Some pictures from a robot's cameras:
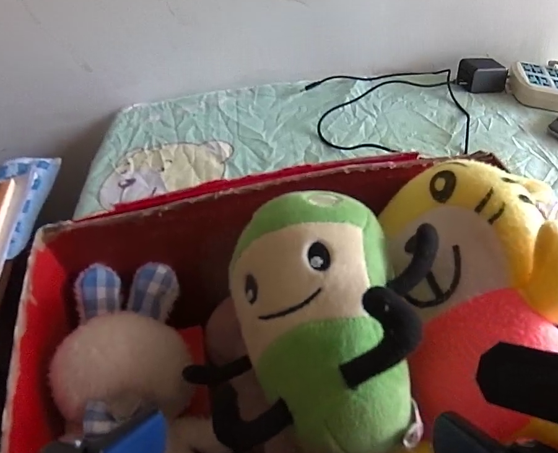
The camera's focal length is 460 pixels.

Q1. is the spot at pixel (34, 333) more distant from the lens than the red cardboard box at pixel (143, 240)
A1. No.

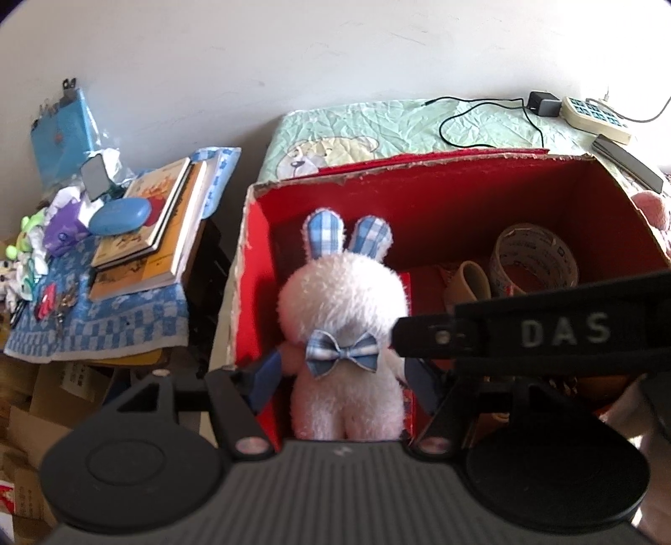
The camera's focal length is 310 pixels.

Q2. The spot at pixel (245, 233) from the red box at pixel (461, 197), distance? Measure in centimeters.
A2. About 16.2 centimeters.

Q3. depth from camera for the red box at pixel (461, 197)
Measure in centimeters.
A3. About 22.7 centimeters.

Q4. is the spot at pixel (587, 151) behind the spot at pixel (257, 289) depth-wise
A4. Yes.

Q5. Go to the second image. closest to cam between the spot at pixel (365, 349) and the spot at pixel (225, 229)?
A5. The spot at pixel (365, 349).

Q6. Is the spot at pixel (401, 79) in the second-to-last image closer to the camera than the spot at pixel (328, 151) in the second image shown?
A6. No.

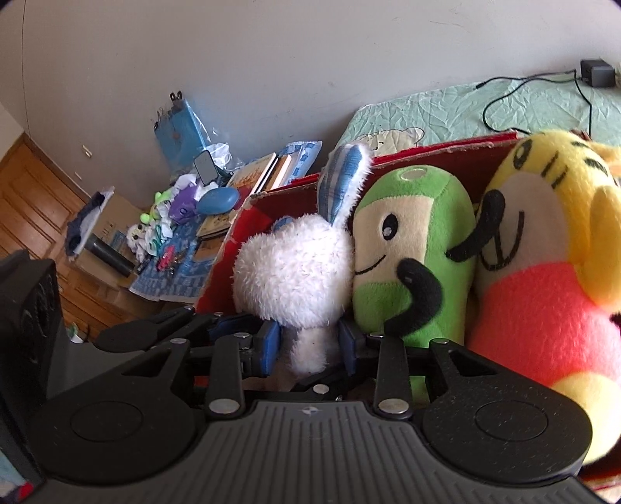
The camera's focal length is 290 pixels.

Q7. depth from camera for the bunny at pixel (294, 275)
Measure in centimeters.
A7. About 13.7 centimeters.

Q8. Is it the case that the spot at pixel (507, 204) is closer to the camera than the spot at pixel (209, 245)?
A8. Yes.

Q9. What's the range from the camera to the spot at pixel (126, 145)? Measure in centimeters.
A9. About 101.2 centimeters.

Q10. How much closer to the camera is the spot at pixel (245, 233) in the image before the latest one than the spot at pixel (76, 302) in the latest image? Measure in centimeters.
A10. 156.4 centimeters.

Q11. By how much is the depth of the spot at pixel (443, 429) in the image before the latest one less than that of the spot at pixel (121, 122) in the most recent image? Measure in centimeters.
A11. 82.3 centimeters.

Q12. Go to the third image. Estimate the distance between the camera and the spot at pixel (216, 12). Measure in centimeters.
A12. About 44.8 centimeters.

